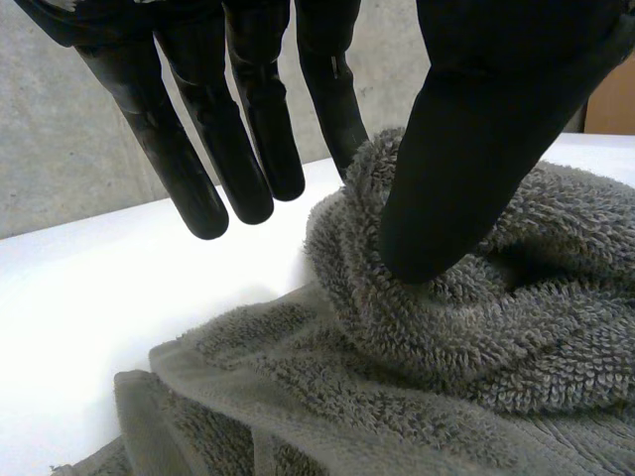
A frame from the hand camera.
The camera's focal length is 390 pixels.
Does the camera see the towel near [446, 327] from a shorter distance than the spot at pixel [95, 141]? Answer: Yes
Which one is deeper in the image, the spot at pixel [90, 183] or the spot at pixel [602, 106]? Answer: The spot at pixel [602, 106]
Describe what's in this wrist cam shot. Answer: A black robot hand reaches over a crumpled grey terry cloth on a white surface, with a grey concrete-looking wall behind.
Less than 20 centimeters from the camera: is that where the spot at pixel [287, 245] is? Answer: No
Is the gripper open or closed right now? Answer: It's open, with the fingers extended and the thumb held apart from them.
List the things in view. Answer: Black robot fingers and thumb, a grey towel, a white tabletop, a grey wall and a bit of something brown at the right edge.
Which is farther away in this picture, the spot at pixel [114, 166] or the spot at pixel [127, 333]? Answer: The spot at pixel [114, 166]
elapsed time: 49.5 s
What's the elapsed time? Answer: The elapsed time is 49.5 s.
